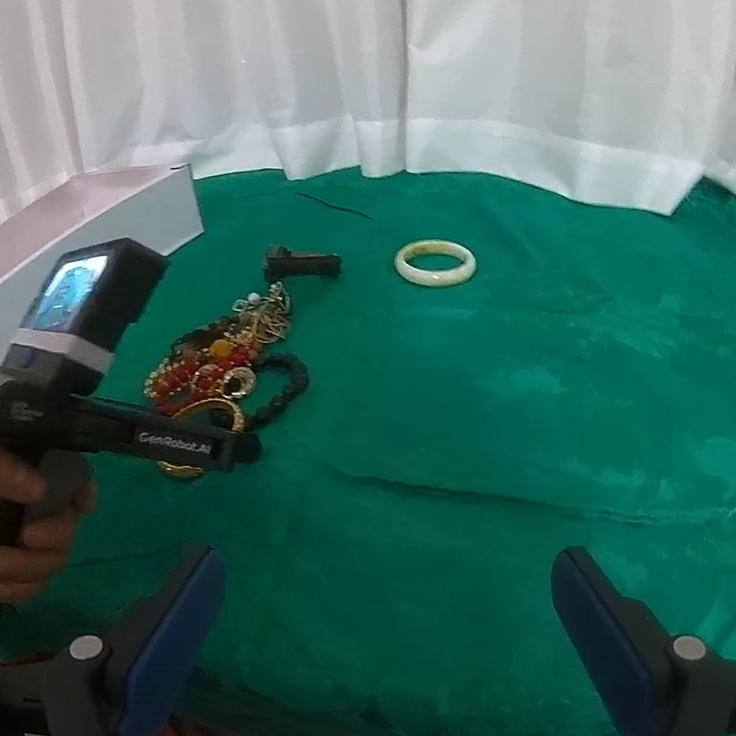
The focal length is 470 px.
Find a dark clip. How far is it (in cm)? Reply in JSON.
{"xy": [283, 264], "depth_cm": 45.5}
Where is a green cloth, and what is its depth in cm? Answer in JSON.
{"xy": [669, 396], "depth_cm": 31.4}
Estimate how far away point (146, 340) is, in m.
0.413
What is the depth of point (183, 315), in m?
0.437
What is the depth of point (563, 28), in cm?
44.4
